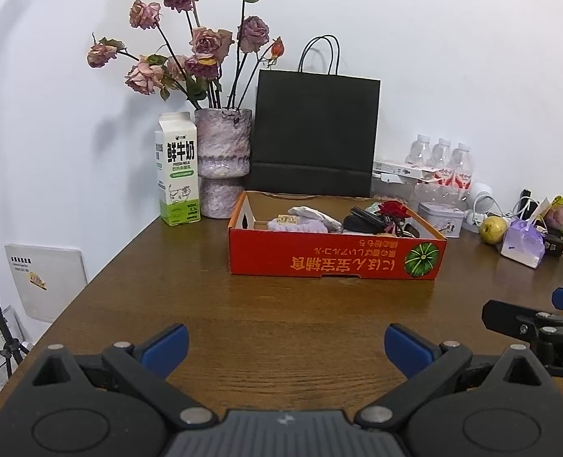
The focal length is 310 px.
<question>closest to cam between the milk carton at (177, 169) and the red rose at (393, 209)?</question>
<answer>the red rose</answer>
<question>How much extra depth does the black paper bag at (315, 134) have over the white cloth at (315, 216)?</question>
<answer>roughly 0.101 m</answer>
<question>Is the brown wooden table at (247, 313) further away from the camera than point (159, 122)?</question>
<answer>no</answer>
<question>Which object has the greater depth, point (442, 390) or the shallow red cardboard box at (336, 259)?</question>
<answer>the shallow red cardboard box at (336, 259)</answer>
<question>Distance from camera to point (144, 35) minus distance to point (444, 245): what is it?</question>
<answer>roughly 0.201 m</answer>
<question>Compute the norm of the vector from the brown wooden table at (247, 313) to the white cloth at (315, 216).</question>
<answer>roughly 0.220 m</answer>
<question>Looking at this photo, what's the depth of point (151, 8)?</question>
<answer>roughly 0.442 m</answer>
